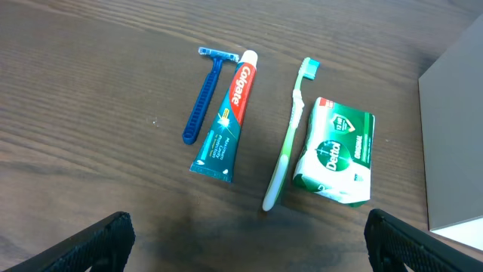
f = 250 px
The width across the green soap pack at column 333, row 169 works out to 52 millimeters.
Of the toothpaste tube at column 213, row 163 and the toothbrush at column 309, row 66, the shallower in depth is the toothpaste tube.
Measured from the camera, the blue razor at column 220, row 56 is 271 millimeters away.
